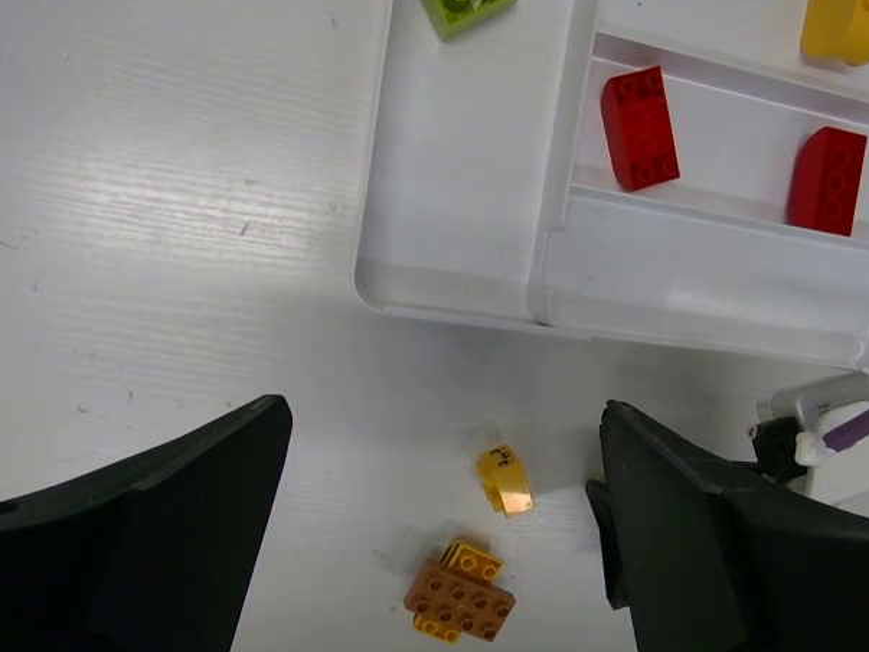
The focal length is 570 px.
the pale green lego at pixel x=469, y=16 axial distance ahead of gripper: 23.7 cm.
